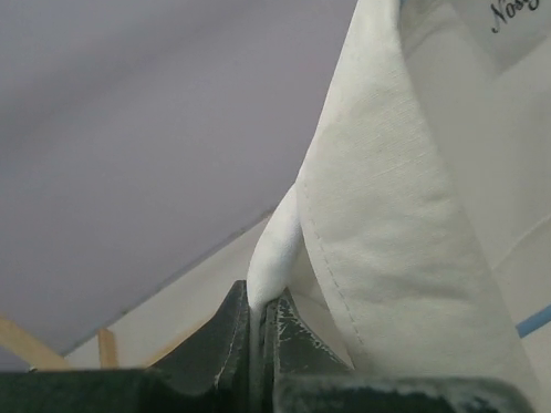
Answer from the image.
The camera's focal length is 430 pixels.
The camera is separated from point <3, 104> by 21.4 in.
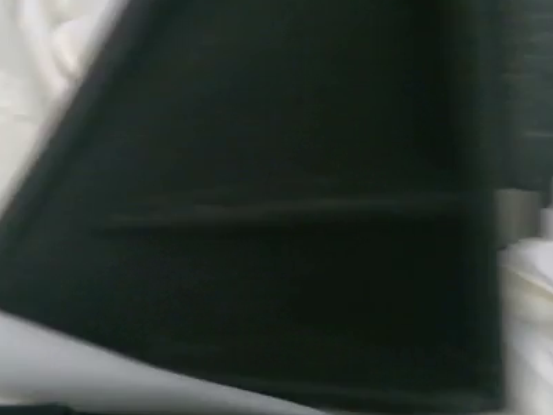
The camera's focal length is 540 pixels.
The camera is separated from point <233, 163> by 2.6 in.
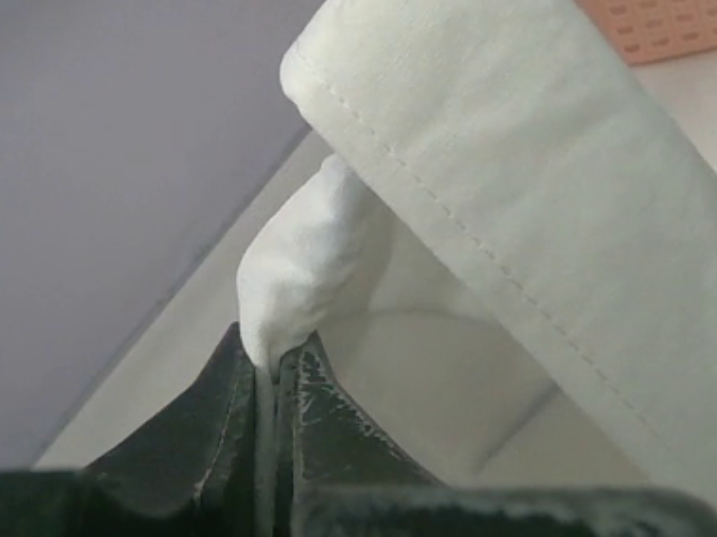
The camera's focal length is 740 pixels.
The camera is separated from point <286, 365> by 4.6 in.
